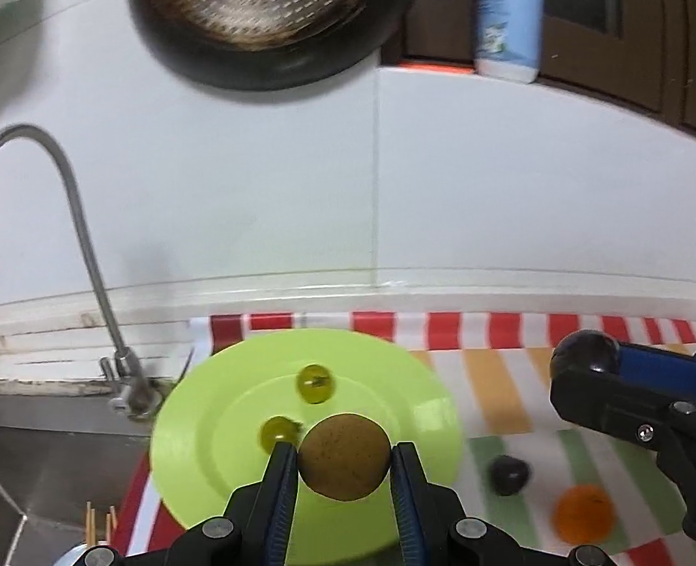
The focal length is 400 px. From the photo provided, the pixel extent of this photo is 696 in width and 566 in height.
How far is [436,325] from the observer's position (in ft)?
1.247

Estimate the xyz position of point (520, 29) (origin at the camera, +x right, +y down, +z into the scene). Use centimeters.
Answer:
(15.0, -23.5, 28.3)

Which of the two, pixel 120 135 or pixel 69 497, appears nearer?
pixel 69 497

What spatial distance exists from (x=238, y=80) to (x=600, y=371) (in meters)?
0.302

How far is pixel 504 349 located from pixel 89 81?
1.528 feet

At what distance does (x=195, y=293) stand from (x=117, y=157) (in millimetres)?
156

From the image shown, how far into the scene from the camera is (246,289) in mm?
379

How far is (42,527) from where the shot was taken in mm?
203

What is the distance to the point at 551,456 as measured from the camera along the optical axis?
0.250 m

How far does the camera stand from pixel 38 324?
365 mm

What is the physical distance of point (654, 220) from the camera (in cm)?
36.2

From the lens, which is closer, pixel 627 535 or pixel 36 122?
pixel 627 535

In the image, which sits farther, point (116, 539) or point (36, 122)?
point (36, 122)

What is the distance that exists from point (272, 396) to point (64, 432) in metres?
0.214

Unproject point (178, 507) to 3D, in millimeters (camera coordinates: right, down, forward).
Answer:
(-103, 131, 197)

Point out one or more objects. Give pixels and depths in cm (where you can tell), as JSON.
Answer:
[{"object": "orange fruit", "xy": [585, 514], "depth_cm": 17.6}, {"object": "round brown fruit", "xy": [346, 455], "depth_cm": 11.0}, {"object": "lime green plate", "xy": [212, 402], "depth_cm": 29.0}, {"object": "striped cloth", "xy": [510, 379], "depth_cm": 32.9}, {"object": "pump bottle", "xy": [507, 8]}, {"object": "dark fruit", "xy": [507, 471], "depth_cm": 22.0}]

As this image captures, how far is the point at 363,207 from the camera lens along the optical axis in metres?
0.353

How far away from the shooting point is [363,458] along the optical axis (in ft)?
0.363
